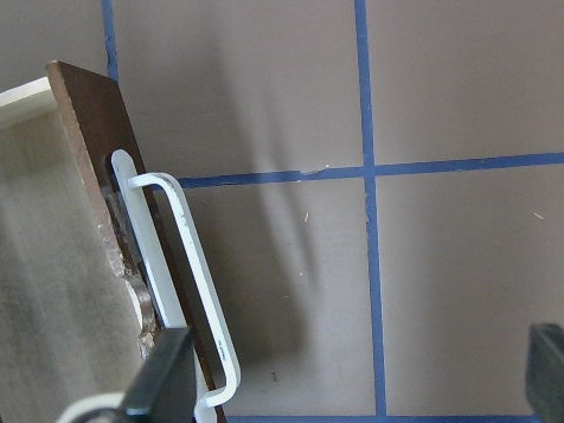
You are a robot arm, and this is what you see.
Quick one: the spot at x=153, y=79 or the spot at x=127, y=178, which is farther out from the camera?
the spot at x=153, y=79
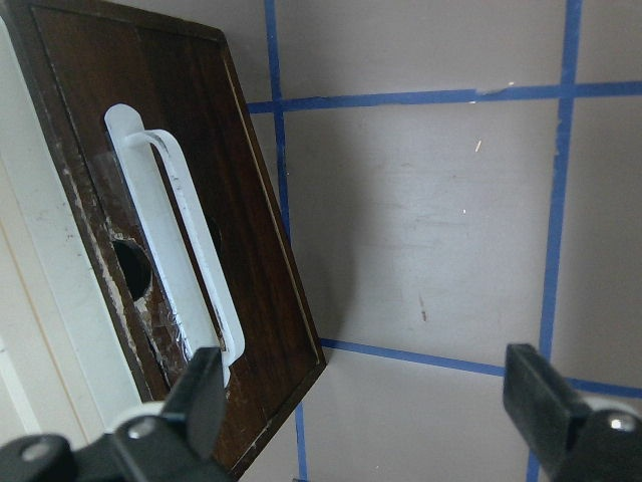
Quick one: the spot at x=16, y=322 or the spot at x=353, y=180, which is farther out from the camera?
the spot at x=353, y=180
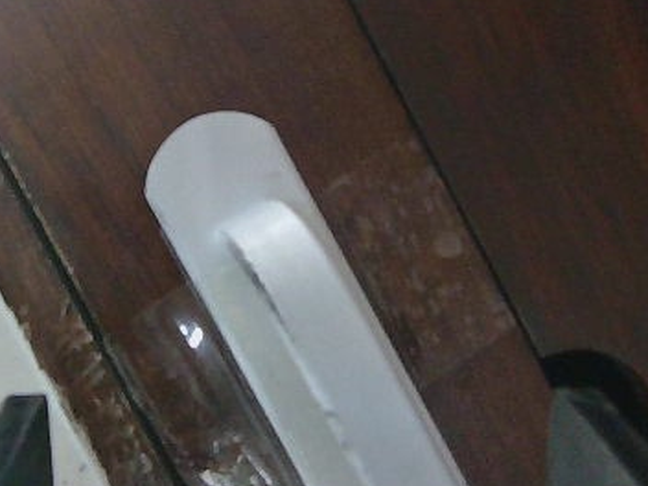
Quick one: the spot at x=17, y=391 or the spot at x=407, y=451, which is farther out from the camera?
the spot at x=17, y=391
